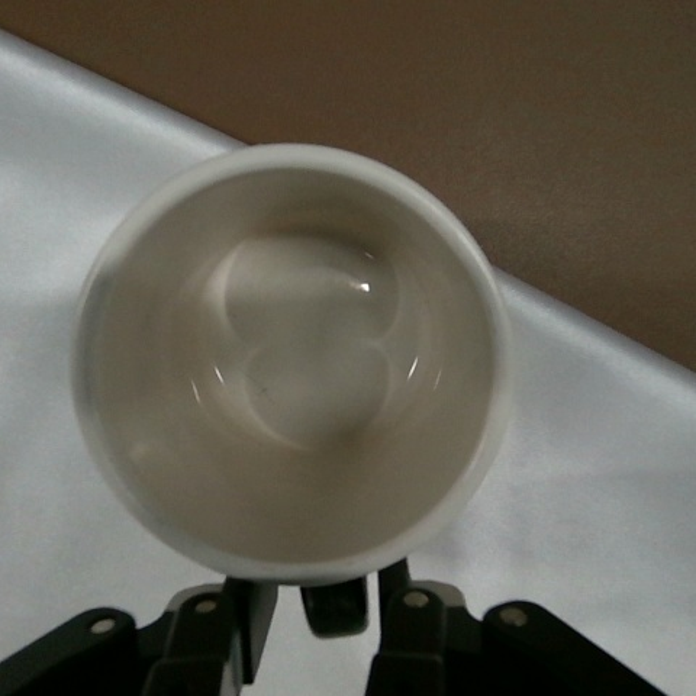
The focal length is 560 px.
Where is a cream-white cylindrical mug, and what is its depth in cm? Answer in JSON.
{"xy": [293, 358], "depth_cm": 18.4}
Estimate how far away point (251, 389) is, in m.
0.184
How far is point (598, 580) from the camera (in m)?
0.212
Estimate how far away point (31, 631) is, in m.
0.210
